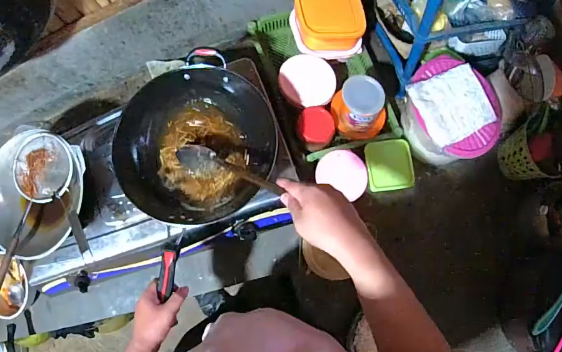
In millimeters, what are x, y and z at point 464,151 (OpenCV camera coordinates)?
(385, -65, 732)

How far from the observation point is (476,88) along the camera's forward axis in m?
0.725

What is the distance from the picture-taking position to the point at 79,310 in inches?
33.85

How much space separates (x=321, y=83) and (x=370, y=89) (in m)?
0.144

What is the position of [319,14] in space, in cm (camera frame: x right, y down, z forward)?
(10.3, -36.4, 81.7)

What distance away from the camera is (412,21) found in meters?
0.709

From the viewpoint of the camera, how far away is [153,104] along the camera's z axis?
2.428 feet

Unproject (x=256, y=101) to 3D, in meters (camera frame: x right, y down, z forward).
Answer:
(-0.046, -0.151, 0.778)

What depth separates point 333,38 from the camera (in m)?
0.837

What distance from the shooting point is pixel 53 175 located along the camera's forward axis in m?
0.723

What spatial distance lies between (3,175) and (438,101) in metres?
0.972

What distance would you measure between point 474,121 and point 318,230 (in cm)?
46.2

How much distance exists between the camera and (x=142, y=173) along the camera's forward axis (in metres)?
0.702

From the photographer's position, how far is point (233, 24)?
933 mm

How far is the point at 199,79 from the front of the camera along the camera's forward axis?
0.771 meters
